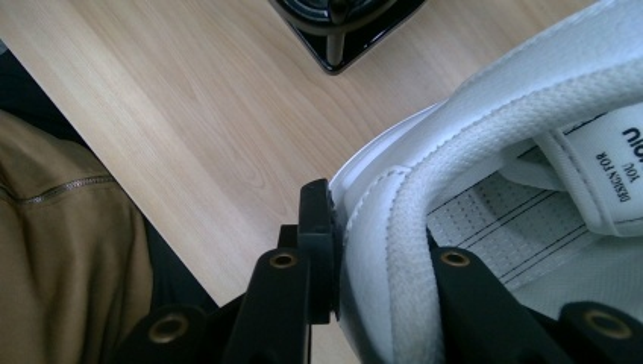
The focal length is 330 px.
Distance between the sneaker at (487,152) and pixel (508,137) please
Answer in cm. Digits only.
0.5
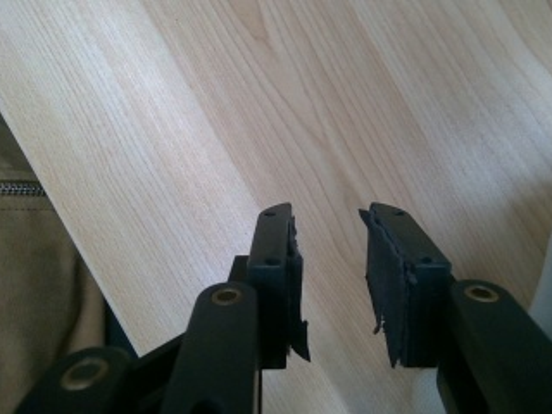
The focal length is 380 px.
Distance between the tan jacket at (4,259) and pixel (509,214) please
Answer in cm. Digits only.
24.0
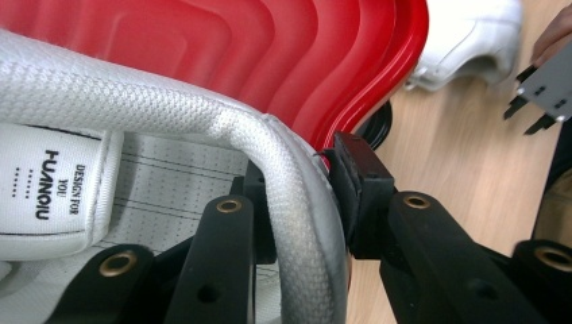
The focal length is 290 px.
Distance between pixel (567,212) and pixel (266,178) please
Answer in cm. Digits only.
53.2
